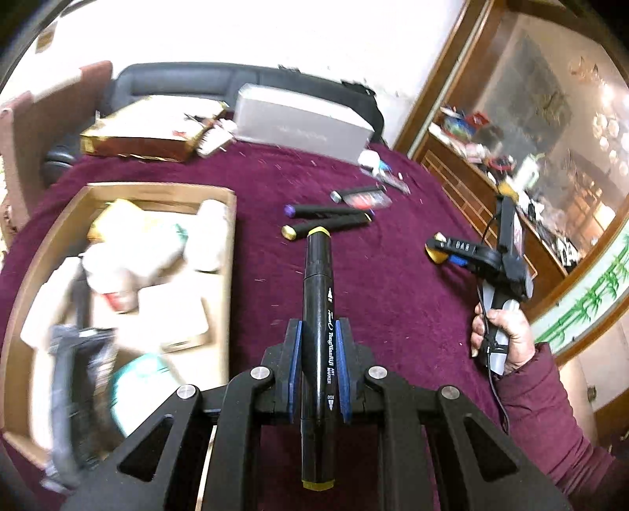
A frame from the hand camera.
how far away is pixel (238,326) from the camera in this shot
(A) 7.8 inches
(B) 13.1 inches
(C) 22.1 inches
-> A
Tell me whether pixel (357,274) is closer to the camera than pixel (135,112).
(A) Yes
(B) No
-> A
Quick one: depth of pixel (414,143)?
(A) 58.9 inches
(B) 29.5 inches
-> A
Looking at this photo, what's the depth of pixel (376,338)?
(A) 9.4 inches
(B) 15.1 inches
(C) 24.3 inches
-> A
